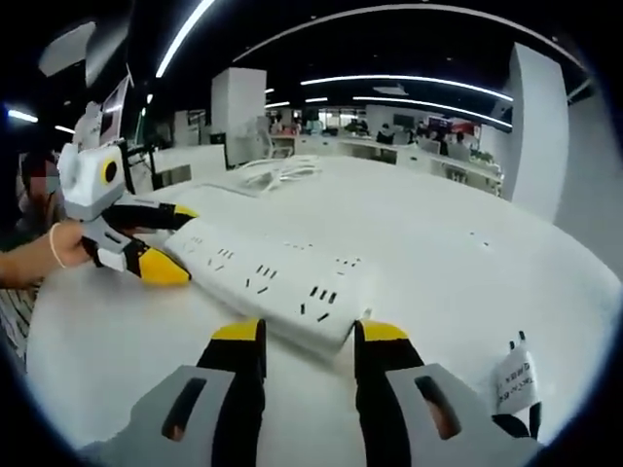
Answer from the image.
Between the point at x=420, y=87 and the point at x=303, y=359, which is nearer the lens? the point at x=303, y=359
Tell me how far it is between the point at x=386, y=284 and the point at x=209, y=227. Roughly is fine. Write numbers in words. seven inches
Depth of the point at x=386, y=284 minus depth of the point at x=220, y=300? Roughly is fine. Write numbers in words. one inch
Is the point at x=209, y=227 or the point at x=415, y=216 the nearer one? the point at x=209, y=227
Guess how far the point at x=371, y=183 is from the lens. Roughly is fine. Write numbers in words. twenty inches
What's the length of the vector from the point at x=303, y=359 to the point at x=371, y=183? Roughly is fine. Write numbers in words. eighteen inches
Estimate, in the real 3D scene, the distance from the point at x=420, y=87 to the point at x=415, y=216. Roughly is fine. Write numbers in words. one hundred ninety-eight inches
